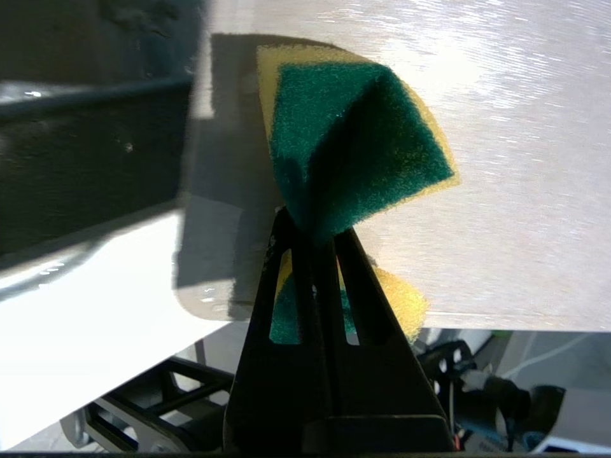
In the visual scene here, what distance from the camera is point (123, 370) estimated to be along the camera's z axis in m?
0.219

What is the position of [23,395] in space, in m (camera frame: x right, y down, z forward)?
(-0.135, 0.080, 0.184)

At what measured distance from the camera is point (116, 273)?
7.83 inches

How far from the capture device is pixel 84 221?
199 millimetres

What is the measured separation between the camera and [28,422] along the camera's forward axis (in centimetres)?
19.1

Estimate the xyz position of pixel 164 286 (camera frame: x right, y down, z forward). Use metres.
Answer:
(-0.079, 0.032, 0.223)

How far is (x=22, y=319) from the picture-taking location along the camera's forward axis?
17.2 centimetres

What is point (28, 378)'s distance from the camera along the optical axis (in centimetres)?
18.2

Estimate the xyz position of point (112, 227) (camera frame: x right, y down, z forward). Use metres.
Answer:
(-0.096, -0.001, 0.198)

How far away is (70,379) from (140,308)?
4.8 centimetres

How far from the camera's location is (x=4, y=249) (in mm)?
174

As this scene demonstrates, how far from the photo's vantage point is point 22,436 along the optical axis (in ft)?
0.631

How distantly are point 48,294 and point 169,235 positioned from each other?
0.065 metres

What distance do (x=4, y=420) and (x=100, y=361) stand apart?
49 millimetres

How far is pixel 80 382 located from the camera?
0.201 m
